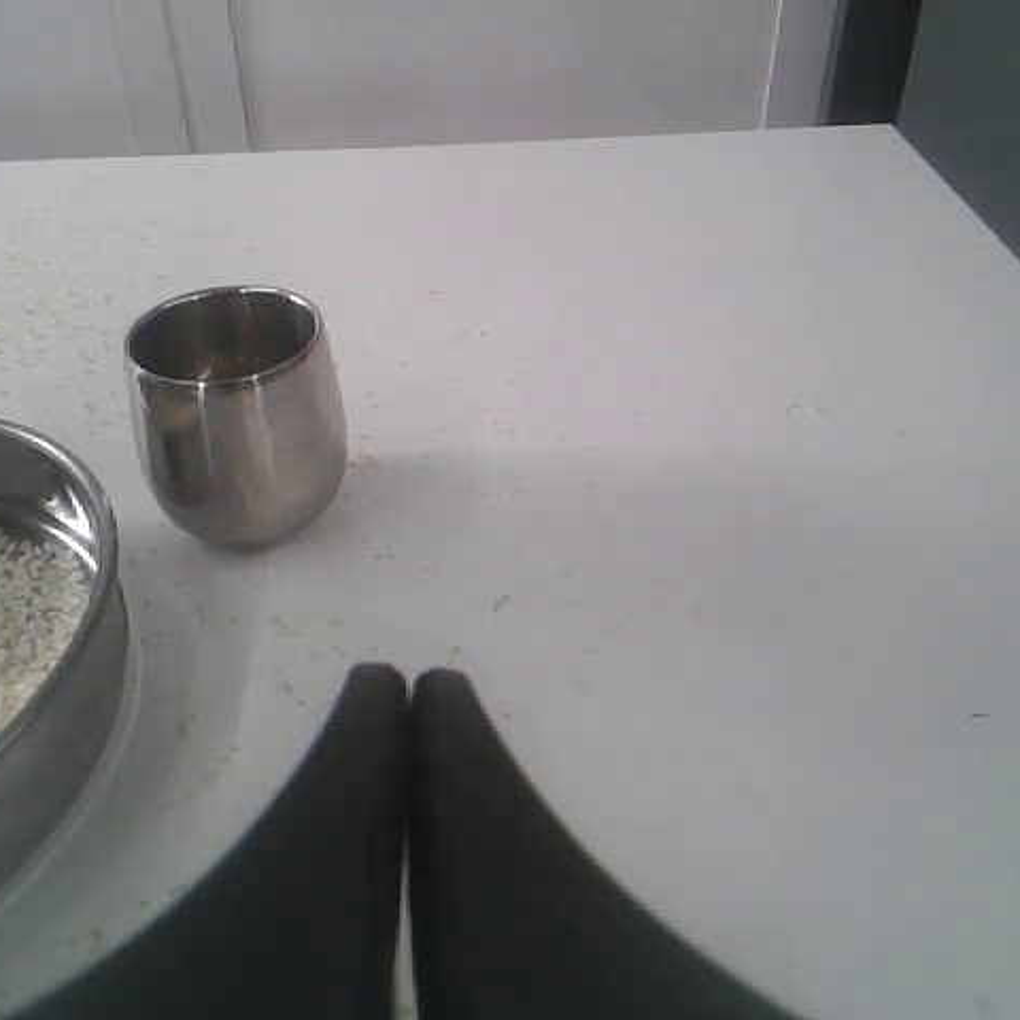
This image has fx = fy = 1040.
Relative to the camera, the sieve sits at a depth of 11 inches.
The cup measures 3 inches across.
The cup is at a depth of 14 inches.
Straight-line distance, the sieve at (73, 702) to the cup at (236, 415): 4 inches.
